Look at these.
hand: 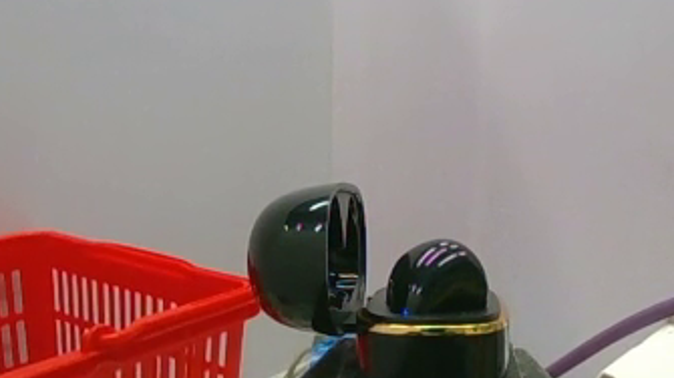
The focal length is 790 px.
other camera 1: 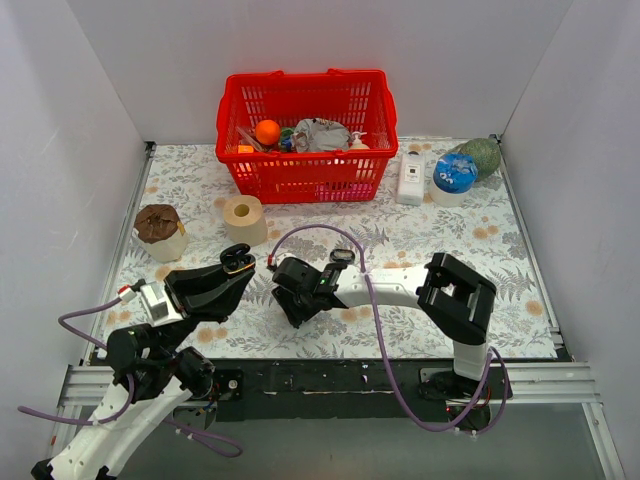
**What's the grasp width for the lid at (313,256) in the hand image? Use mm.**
19 mm

